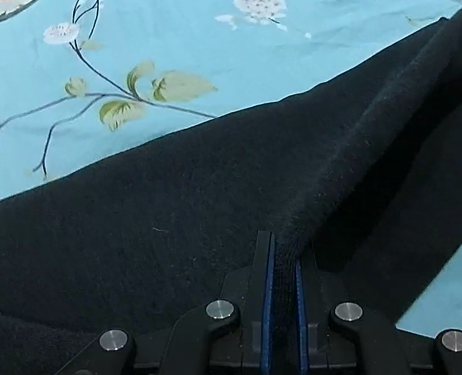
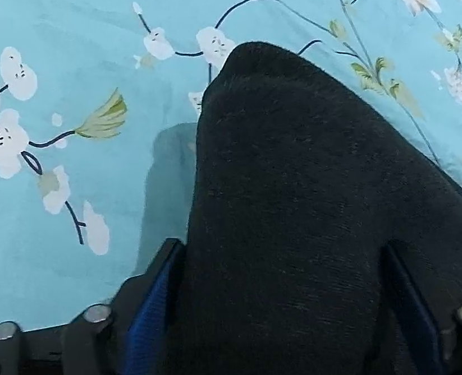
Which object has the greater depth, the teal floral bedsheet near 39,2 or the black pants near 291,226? Comparing the black pants near 291,226 and the teal floral bedsheet near 39,2, the more distant object is the teal floral bedsheet.
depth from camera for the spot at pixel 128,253 In this image, the depth of the spot at pixel 128,253 is roughly 5.1 inches.
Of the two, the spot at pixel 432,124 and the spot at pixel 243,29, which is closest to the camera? Between the spot at pixel 243,29 and the spot at pixel 432,124, the nearer to the camera turns out to be the spot at pixel 243,29.
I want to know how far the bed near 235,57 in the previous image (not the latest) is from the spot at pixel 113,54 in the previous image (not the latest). Going straight from the bed near 235,57 in the previous image (not the latest) to the spot at pixel 113,54 in the previous image (not the latest) covers 3.8 inches.
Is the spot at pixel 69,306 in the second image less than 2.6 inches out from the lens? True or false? false
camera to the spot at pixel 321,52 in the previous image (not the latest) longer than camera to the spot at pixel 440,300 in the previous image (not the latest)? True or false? true
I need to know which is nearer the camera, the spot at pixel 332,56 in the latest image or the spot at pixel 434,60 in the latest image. Between the spot at pixel 332,56 in the latest image and the spot at pixel 434,60 in the latest image, the lens is nearest to the spot at pixel 332,56 in the latest image.
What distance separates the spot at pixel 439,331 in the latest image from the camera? The spot at pixel 439,331 in the latest image has a depth from the camera of 2.5 inches.
